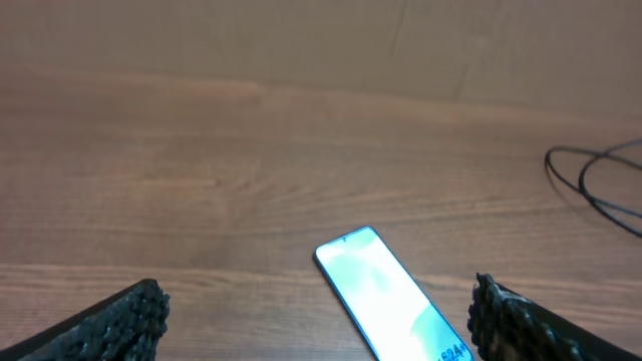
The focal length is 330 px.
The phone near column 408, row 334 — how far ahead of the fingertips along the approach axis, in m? 0.124 meters
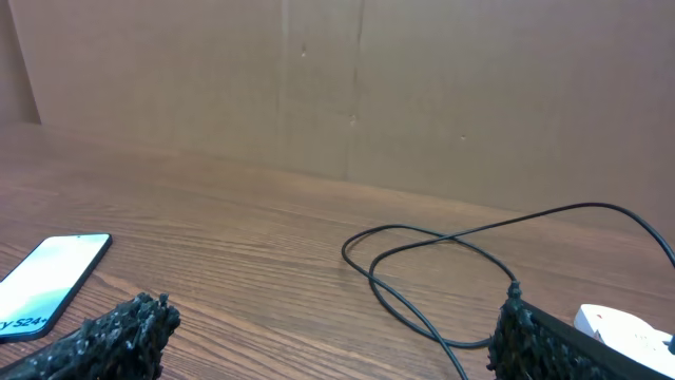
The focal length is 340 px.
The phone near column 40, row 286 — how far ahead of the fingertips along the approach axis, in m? 0.198 meters
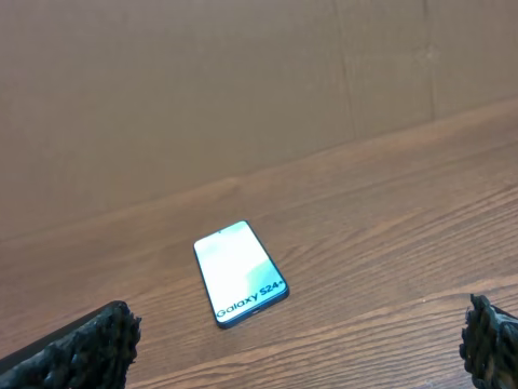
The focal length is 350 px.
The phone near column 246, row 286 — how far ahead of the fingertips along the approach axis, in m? 0.207 meters
